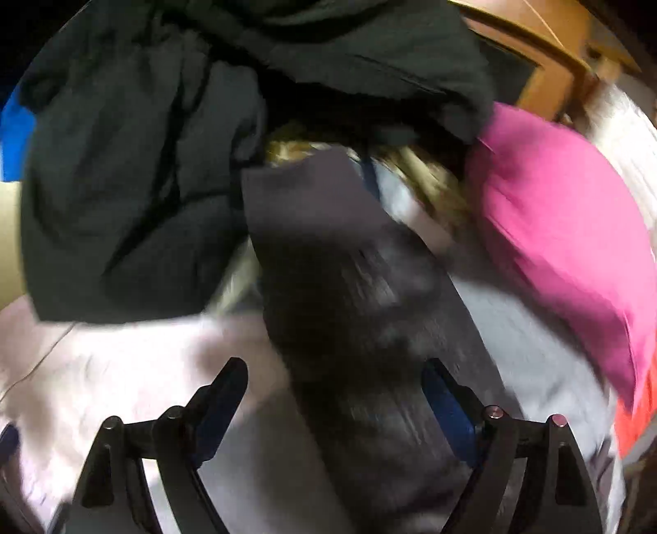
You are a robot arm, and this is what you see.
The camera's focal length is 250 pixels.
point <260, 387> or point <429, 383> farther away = point <260, 387>
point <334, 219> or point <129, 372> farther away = point <334, 219>
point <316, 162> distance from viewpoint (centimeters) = 15.9
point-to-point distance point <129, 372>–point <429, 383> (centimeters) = 15.9
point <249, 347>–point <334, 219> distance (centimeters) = 9.6
